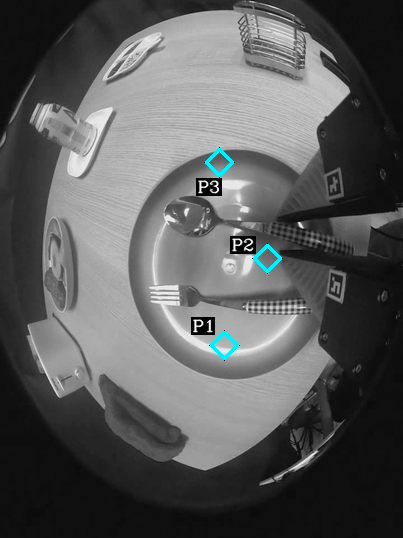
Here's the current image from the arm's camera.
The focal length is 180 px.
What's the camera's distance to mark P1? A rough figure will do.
17 centimeters
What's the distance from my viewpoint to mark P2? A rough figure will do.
15 centimeters
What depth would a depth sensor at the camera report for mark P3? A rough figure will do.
14 centimeters
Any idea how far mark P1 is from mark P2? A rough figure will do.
9 centimeters
